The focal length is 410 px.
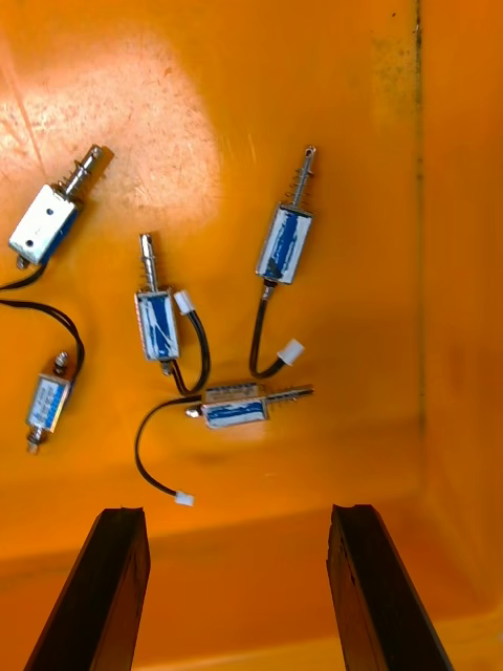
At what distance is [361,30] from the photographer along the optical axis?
5.94 inches

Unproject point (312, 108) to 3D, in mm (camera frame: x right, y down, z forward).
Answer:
(28, -85, 160)

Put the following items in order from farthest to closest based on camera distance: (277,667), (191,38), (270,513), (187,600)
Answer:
(270,513) → (187,600) → (277,667) → (191,38)

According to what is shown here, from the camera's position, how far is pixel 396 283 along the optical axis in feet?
0.613

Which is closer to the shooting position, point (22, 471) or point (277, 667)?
point (277, 667)

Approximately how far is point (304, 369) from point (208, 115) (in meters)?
0.120

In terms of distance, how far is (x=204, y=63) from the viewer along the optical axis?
6.02 inches

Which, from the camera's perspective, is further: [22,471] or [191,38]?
[22,471]

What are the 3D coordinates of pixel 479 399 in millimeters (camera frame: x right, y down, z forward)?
(95, 30, 164)

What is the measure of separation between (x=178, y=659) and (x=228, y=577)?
4.2 cm

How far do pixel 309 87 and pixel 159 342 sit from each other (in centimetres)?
11.7

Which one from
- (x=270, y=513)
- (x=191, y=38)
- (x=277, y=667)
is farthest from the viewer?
(x=270, y=513)

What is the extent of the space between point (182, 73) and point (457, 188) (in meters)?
0.112

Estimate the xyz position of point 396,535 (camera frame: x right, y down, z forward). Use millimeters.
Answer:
(82, 111, 215)

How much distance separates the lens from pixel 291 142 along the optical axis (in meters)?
0.164

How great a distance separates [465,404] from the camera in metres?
0.175

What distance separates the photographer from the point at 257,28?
15.0 cm

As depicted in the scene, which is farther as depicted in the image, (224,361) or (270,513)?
(270,513)

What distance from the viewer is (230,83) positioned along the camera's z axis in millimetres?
156

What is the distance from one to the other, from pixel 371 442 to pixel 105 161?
0.611 feet

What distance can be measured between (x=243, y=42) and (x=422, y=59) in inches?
2.69

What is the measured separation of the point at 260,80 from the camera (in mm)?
155

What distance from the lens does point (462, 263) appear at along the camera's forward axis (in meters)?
0.158
